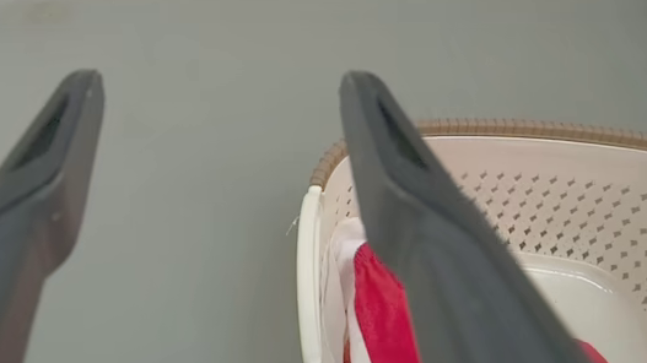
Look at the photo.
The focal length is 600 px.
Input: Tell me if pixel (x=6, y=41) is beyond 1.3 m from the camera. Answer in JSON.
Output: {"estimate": false}
